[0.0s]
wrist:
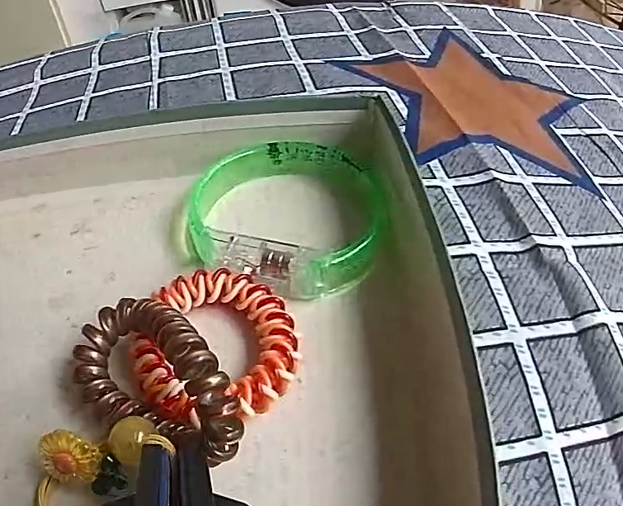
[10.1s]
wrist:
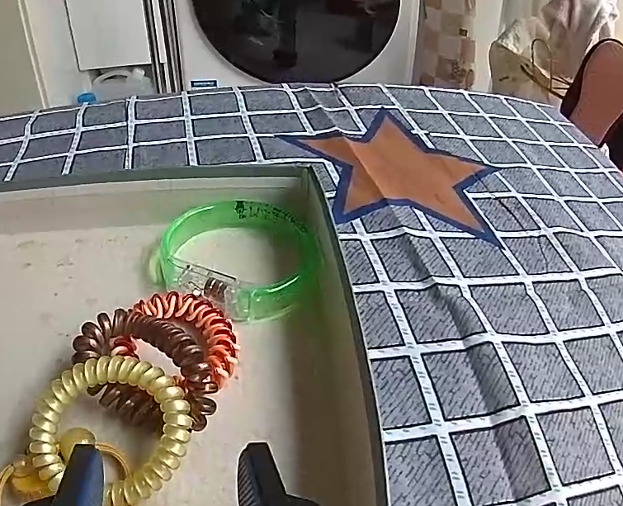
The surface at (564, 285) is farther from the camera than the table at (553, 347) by 3.6 cm.
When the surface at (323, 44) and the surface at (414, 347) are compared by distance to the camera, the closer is the surface at (414, 347).
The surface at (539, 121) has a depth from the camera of 44.3 cm.
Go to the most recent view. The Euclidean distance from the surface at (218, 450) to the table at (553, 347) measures 17.1 cm.
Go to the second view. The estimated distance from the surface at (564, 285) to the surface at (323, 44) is 107.4 cm.
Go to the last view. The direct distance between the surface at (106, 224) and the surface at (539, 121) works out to 39.6 cm.
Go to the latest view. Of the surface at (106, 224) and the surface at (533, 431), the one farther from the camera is the surface at (106, 224).
